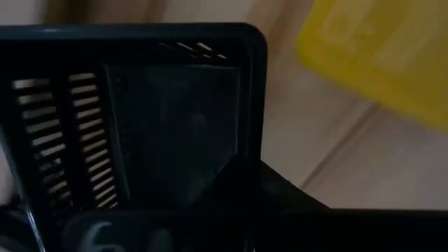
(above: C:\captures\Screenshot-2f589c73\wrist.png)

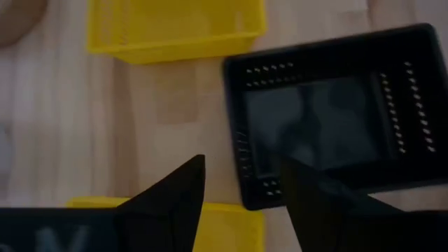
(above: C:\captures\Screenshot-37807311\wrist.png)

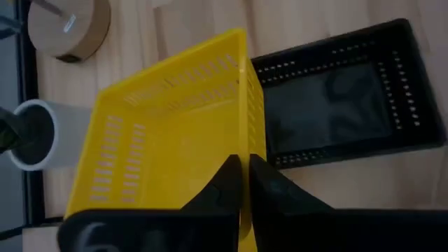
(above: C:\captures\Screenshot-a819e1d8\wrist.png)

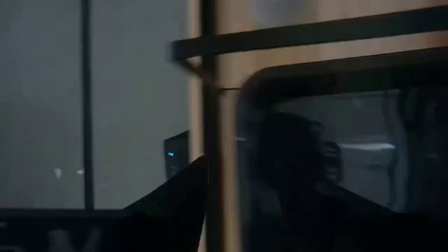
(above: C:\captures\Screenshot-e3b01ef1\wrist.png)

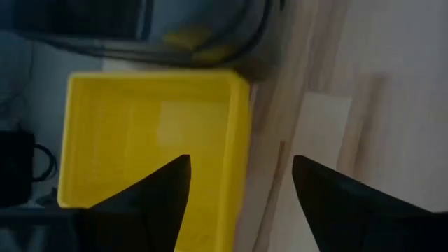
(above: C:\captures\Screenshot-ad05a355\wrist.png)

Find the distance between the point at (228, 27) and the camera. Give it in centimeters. 12.2 centimeters
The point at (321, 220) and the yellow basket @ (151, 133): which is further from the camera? The yellow basket @ (151, 133)
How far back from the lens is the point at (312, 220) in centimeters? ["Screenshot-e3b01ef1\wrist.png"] 7.2 centimeters
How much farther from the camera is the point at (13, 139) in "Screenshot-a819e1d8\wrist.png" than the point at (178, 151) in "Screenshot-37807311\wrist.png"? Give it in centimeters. 4.2 centimeters
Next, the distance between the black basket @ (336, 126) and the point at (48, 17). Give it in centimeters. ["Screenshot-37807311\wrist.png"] 36.3 centimeters
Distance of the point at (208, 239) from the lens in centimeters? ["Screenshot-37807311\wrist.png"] 21.8 centimeters
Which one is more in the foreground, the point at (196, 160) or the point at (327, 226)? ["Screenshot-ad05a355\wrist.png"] The point at (327, 226)
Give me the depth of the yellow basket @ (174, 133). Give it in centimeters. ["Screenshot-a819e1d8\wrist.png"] 20.3 centimeters
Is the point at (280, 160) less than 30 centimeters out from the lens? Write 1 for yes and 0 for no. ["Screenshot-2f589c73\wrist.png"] 1
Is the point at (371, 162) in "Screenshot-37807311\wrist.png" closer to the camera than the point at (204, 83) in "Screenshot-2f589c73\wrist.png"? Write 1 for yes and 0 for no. 0
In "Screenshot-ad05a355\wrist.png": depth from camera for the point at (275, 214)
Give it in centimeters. 22.8 centimeters
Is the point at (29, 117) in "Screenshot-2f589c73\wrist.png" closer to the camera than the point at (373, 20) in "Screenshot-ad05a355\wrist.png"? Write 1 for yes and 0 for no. 1
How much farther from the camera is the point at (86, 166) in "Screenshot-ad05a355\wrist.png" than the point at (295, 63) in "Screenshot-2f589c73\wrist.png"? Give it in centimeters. 6.7 centimeters
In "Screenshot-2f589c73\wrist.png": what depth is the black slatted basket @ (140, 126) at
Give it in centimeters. 17.3 centimeters
